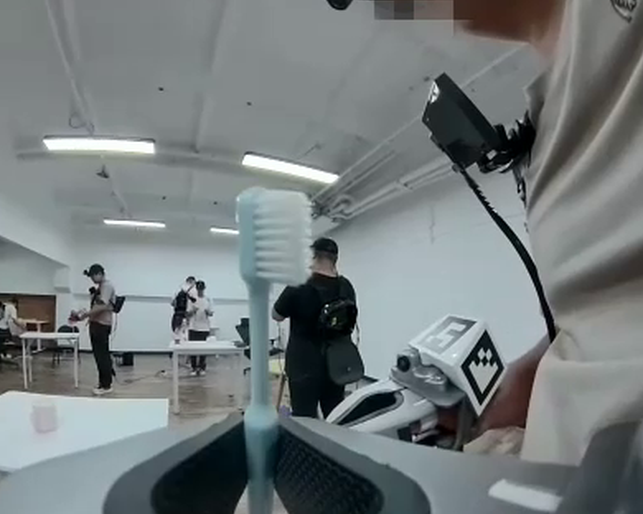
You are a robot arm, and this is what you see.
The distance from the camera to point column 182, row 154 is 3.15m.
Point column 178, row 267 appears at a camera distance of 5.30m.
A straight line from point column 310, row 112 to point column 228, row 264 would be 4.24m long.
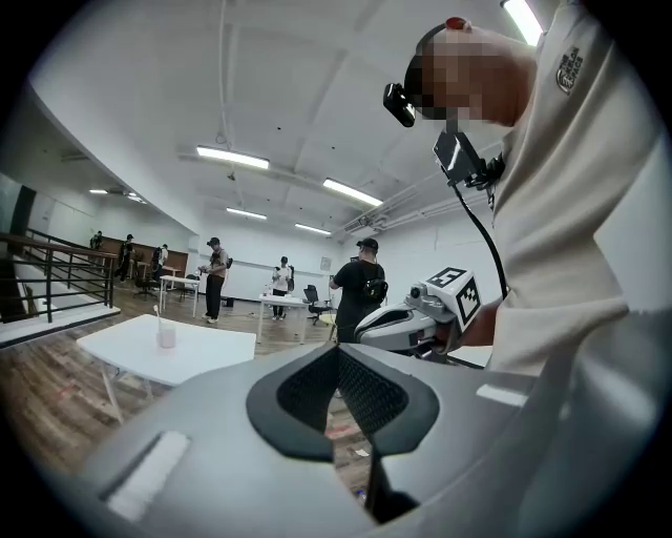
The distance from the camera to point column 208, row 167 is 2.86m.
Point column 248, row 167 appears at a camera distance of 2.92m.
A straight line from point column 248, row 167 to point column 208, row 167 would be 1.17m long.
